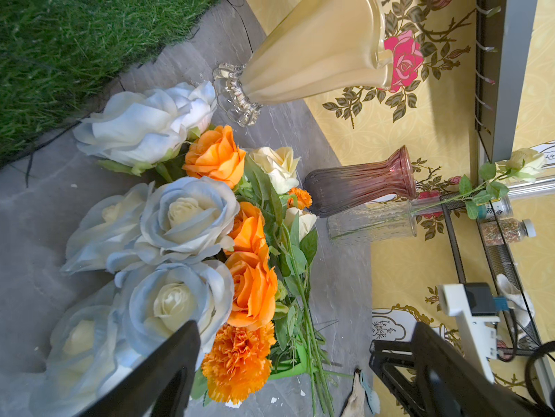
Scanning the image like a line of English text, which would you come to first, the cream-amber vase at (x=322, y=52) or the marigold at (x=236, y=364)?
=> the marigold
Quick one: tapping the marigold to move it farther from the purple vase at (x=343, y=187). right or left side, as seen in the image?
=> right
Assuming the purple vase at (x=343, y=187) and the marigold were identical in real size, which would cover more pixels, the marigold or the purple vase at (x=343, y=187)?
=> the marigold
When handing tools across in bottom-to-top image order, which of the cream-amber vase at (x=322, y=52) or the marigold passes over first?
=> the marigold
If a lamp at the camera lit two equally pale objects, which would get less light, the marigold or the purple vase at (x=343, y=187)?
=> the purple vase
